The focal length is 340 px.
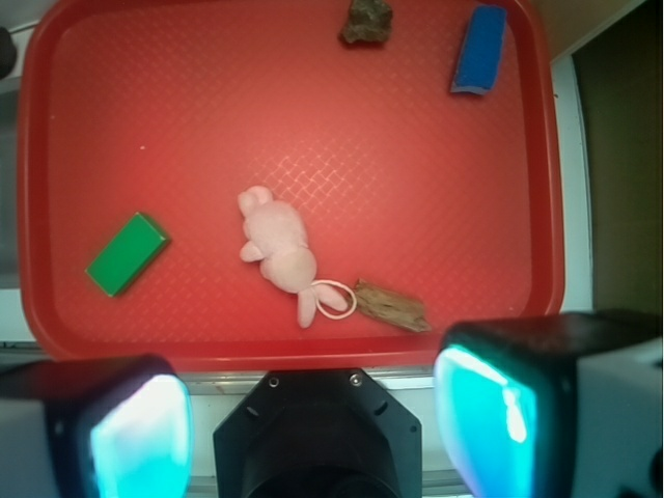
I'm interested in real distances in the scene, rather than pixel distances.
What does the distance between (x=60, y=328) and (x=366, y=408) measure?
9.56 inches

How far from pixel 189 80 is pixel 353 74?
126 mm

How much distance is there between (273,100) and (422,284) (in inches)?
7.11

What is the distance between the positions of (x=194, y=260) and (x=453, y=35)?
0.878 feet

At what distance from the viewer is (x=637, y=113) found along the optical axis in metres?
0.211

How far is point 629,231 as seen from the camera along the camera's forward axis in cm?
22.9

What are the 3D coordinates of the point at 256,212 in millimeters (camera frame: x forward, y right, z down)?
(237, -40, -29)

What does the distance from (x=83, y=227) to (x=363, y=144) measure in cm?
22.5

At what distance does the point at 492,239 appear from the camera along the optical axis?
26.0 centimetres

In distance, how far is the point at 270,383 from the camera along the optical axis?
0.813 ft

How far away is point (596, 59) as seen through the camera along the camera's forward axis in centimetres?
24.0

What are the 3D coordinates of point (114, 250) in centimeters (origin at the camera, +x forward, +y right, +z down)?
(25.0, -15.0, -0.3)

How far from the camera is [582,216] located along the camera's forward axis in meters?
0.265

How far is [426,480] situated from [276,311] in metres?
0.182

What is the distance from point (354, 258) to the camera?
25.9 centimetres

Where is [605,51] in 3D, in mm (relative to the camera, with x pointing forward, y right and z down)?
(230, 220, -154)

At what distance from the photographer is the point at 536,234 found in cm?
25.7

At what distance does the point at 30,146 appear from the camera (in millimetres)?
245
